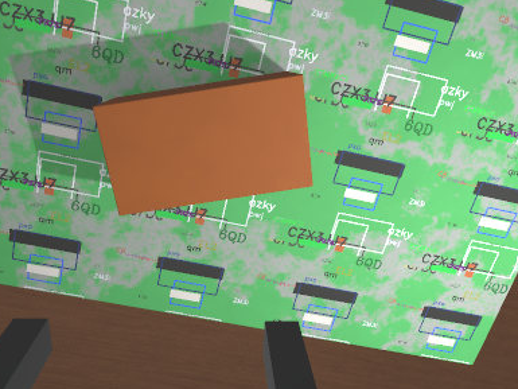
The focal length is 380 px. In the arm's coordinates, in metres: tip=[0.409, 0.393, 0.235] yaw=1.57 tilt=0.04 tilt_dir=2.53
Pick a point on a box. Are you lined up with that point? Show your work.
Box: pixel (206, 142)
Going straight down, the gripper lands at: (195, 142)
Error right in the image ≈ 0.010 m
Error up in the image ≈ 0.001 m
Image right, in the arm's axes = (cos(yaw), sin(yaw)) = (cos(1.57), sin(1.57)) = (0.001, 1.000)
Image up, in the arm's axes = (-sin(yaw), cos(yaw)) = (-1.000, 0.001)
Move = error right * image right + error up * image up = 0.010 * (0.001, 1.000) + 0.001 * (-1.000, 0.001) = (-0.001, 0.010) m
Goal = tip + move = (0.409, 0.393) + (-0.001, 0.010) = (0.408, 0.403) m
Length of the move = sqrt((-0.001)^2 + 0.010^2) = 0.010 m
Lined up (within 0.02 m)? 0.010 < 0.02, so yes
